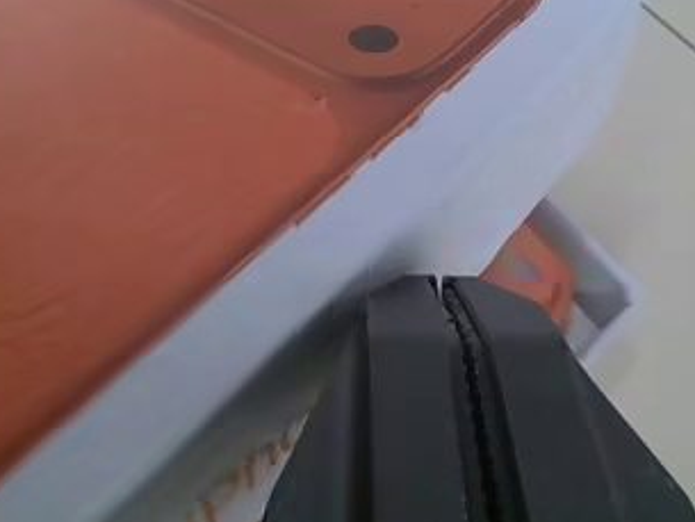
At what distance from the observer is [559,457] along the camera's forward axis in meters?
0.07

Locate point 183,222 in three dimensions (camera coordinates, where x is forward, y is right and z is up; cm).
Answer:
(9.5, -1.7, 0.4)

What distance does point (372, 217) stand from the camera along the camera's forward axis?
0.319ft

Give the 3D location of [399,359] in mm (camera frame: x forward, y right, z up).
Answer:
(78, 5, -9)

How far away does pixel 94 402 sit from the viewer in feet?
0.27

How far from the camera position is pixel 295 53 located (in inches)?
4.53

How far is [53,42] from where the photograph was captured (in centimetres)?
11.3

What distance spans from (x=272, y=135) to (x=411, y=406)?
45 millimetres

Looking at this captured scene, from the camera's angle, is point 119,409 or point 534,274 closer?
point 119,409

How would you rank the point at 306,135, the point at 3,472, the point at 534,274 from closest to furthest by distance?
1. the point at 3,472
2. the point at 306,135
3. the point at 534,274

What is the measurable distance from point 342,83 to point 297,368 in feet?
0.13

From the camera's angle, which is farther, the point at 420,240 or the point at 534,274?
the point at 534,274

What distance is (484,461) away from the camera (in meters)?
0.07

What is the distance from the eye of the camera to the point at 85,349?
8.5cm

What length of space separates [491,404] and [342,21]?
66 millimetres

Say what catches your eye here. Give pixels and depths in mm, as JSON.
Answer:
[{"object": "white box", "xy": [602, 299], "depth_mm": 179}, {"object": "phone", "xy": [534, 254], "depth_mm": 168}]

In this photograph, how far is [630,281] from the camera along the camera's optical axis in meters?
0.18
